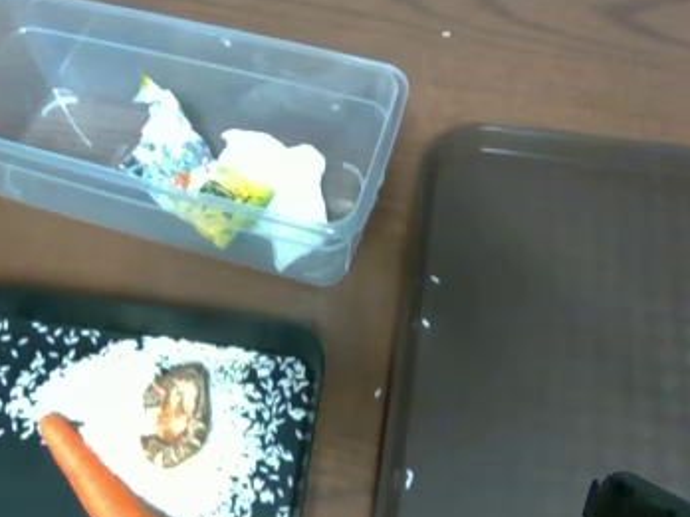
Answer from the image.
is the spot at pixel column 459, row 510 behind the spot at pixel column 236, row 163 depth-wise
(yes/no)
No
For the log: distance between the spot at pixel column 236, row 163 and the spot at pixel column 459, row 510? Report lengths in cm. No need to be exact.
28 centimeters
Is the spot at pixel column 459, row 111 at a shallower depth than the spot at pixel column 211, row 315? (yes/no)
No
What's the range from the camera to the spot at pixel column 476, row 238? Report lengths in cm. No need to be exact.
47 centimeters
Under 80 centimeters from the camera, the spot at pixel column 125, row 86? (yes/no)
Yes
Looking at this photo, what's the depth of the spot at pixel column 373, row 94? Report lengths in cm. No need to be exact.
44 centimeters
If you measured straight from the spot at pixel column 125, row 86 to the spot at pixel column 211, row 315 with a ruler, what would you get? Report lengths in cm. No need to be exact.
21 centimeters
